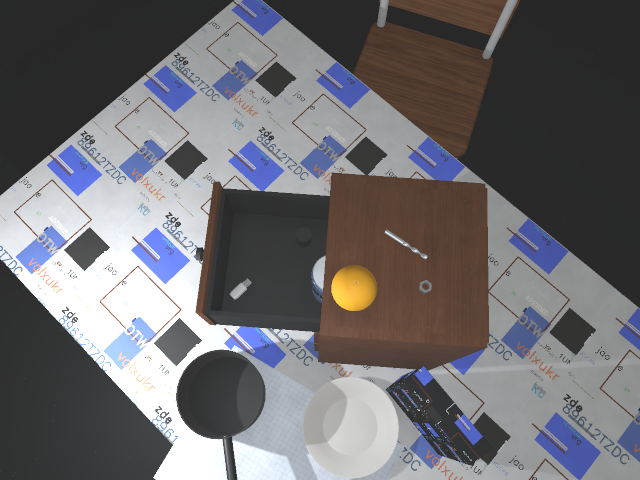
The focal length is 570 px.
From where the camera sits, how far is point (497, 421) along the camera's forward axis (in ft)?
4.625

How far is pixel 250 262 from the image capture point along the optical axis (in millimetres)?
1161

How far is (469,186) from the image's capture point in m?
1.038

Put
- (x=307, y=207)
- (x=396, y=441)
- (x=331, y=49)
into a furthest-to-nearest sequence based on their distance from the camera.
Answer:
(x=331, y=49)
(x=396, y=441)
(x=307, y=207)

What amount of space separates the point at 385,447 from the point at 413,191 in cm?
68.0

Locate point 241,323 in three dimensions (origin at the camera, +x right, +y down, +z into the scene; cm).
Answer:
(-15.0, 16.0, 108.7)

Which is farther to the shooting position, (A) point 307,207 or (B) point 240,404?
(B) point 240,404

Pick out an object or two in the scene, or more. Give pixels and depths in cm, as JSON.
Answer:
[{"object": "box", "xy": [438, 417], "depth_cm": 111.6}, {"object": "plate", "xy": [350, 427], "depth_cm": 139.8}]

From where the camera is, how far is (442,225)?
1016 millimetres

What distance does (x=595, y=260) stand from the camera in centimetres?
222.2

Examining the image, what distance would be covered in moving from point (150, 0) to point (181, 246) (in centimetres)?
155.1

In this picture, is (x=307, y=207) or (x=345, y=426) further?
(x=345, y=426)

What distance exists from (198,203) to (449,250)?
0.810m

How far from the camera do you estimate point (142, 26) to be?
2.521 m

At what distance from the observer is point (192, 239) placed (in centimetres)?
154.1

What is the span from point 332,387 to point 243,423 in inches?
9.27

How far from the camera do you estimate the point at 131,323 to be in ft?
4.835

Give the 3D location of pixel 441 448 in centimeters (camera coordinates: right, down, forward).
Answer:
(27.2, 46.7, 127.5)
